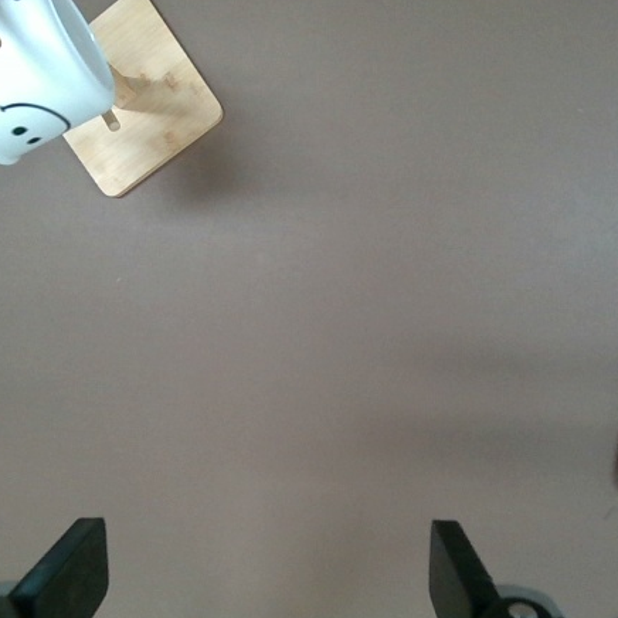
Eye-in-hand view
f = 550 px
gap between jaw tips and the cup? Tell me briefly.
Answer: Measured from the fingertips, the cup is 30.8 cm away.
